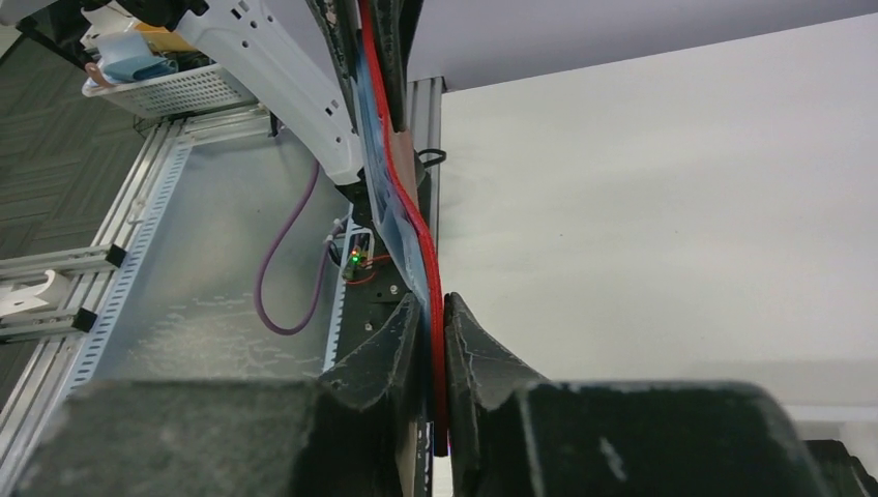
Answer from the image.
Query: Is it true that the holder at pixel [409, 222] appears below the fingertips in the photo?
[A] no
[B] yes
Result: [A]
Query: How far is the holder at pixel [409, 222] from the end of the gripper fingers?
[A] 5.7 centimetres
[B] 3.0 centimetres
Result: [B]
